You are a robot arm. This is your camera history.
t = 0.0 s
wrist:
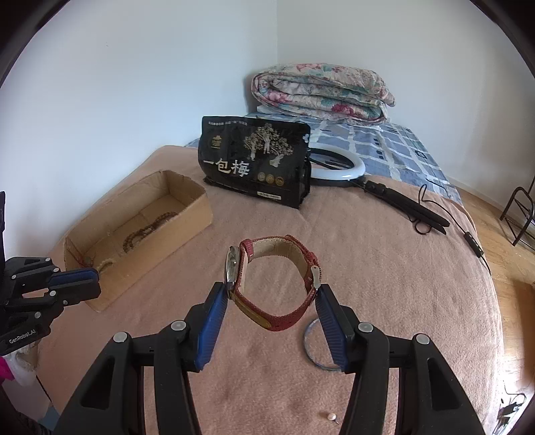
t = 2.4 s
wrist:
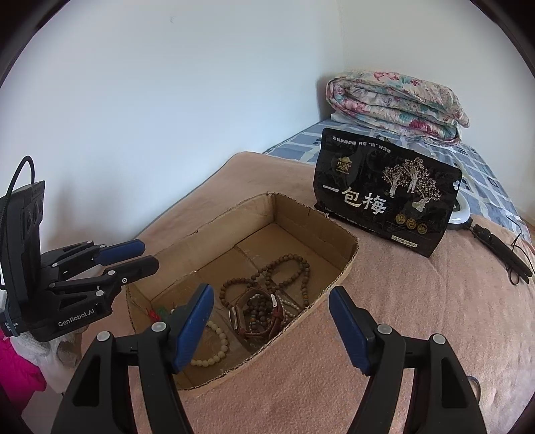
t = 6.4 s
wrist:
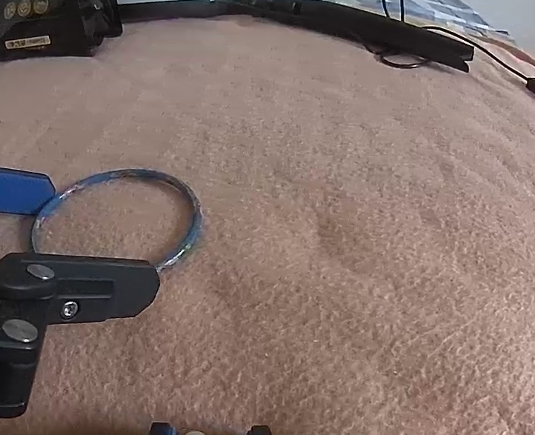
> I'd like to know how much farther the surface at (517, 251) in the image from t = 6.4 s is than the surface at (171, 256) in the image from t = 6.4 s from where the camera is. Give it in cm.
2.5
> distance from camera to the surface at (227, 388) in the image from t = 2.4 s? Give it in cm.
17.2
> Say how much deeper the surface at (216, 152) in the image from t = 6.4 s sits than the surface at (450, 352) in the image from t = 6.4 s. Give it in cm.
8.0
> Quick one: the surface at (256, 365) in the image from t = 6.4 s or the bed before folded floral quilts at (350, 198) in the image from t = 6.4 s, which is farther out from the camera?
bed before folded floral quilts at (350, 198) in the image from t = 6.4 s
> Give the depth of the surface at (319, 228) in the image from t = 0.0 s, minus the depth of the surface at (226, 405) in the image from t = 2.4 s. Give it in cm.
17.9
